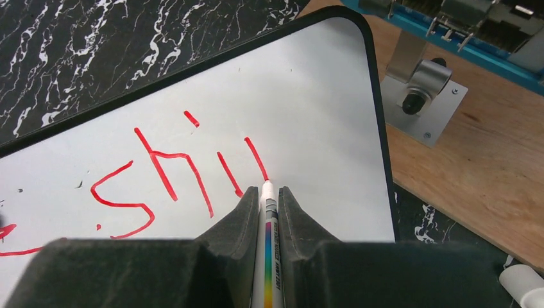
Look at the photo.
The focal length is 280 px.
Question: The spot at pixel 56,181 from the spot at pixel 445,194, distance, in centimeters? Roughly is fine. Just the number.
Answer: 38

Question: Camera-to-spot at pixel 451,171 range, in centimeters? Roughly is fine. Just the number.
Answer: 34

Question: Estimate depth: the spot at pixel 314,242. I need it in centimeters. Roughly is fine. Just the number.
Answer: 8

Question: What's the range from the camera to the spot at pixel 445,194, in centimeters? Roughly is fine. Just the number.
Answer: 34

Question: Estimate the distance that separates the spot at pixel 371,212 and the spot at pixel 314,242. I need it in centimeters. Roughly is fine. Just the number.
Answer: 14

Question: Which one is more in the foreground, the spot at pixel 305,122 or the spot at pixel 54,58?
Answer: spot at pixel 305,122

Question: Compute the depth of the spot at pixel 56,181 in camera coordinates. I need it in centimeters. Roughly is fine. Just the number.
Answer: 16

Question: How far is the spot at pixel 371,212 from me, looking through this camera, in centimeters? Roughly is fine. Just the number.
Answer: 20

